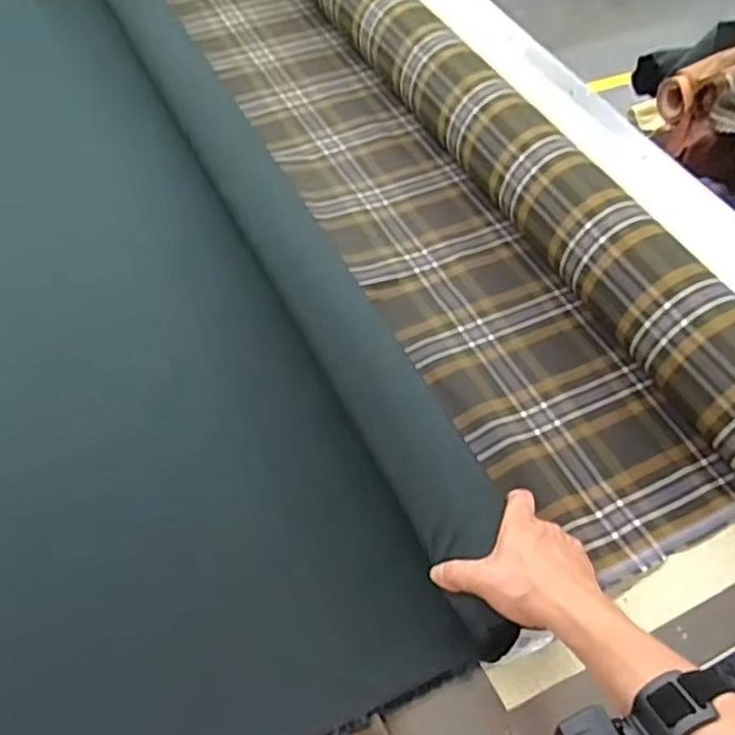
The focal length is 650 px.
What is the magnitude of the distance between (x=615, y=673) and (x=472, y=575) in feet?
0.44

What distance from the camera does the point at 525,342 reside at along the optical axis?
79.3 centimetres

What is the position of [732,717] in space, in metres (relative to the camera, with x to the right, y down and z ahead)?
(0.208, 0.199, 0.344)

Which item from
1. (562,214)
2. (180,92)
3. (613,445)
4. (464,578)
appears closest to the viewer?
(464,578)

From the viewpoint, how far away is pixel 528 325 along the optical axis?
814 millimetres

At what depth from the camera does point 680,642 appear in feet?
1.86

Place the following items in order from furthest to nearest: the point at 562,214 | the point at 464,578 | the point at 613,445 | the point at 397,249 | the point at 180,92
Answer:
the point at 180,92 > the point at 397,249 > the point at 562,214 > the point at 613,445 > the point at 464,578

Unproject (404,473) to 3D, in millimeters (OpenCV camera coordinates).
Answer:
(35, 101, 599)

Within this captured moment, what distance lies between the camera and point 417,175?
3.257 feet

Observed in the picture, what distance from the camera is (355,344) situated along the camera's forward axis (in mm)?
660

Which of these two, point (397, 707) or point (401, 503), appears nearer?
point (397, 707)

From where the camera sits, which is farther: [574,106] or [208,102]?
[574,106]

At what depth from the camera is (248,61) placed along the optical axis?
1.17 metres

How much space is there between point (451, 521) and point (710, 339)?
0.33 metres

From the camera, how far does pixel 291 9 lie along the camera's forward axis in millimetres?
1307

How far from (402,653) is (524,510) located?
7.02 inches

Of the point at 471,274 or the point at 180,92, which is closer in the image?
the point at 471,274

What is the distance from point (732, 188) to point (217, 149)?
1.75 m

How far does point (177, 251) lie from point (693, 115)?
1.91m

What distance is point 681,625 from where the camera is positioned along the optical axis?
579 mm

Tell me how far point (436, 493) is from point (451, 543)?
50 millimetres

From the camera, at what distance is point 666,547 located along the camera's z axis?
24.51 inches

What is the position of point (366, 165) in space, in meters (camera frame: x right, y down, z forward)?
(-0.001, -0.289, 1.004)
